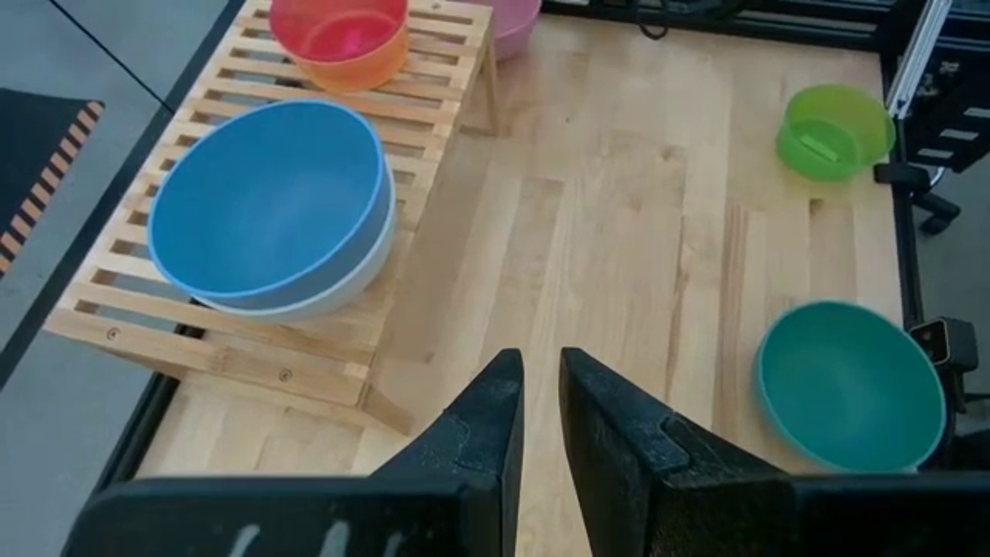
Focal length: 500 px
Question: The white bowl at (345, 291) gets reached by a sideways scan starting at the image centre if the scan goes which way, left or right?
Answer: left

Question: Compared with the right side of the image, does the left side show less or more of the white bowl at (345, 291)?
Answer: more

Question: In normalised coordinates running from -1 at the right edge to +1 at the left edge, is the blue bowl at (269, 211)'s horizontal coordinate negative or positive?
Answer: positive

